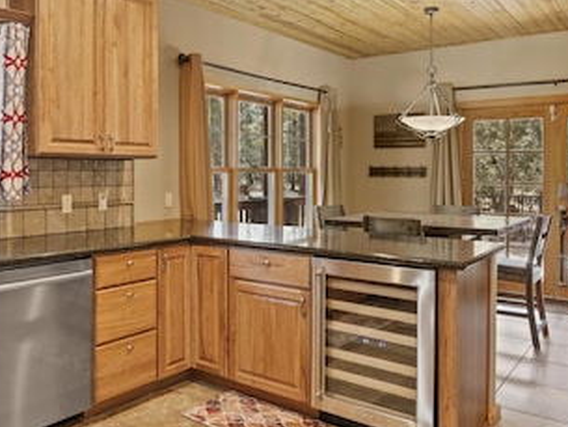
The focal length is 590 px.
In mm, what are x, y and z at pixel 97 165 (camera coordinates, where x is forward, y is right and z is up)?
(3600, -1179, 305)

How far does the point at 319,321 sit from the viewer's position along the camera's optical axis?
303cm

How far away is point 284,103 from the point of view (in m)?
5.81

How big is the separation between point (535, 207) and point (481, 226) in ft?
7.13

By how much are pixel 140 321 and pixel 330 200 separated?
3.52 m

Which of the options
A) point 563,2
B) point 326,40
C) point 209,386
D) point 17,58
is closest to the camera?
point 17,58

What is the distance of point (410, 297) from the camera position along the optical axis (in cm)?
280

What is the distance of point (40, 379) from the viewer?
2.58 meters

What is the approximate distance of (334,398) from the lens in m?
3.04

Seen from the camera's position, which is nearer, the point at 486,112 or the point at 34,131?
the point at 34,131

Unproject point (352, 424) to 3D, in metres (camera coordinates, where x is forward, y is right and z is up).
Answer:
(3.04, 0.31, -1.01)

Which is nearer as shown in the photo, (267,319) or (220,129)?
(267,319)

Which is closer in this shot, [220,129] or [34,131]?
[34,131]

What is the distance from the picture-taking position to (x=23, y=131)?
2.92 metres

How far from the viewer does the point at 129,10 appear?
3355mm

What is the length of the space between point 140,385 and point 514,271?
9.15 feet

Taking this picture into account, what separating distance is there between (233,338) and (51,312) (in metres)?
1.08

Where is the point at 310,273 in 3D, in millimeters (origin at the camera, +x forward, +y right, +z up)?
(3041, 110, -293)

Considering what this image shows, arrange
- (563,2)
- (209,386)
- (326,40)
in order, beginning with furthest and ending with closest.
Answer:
(326,40), (563,2), (209,386)

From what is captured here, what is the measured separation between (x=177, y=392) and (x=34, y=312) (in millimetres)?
1112

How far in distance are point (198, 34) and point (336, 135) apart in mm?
2273

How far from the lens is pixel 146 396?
324 cm

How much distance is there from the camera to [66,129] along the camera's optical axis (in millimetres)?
3047
